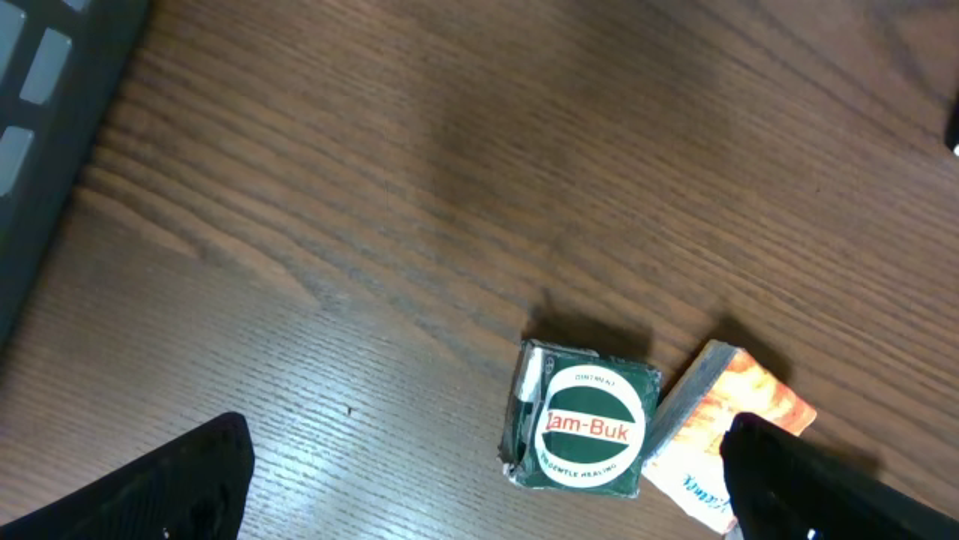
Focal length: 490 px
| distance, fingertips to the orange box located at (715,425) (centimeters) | 16.8 |
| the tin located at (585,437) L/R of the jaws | right |
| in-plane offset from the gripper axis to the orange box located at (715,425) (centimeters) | right 10.6, down 8.8 |
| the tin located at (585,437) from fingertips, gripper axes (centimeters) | right 4.6, down 8.8, forward 9.0 |
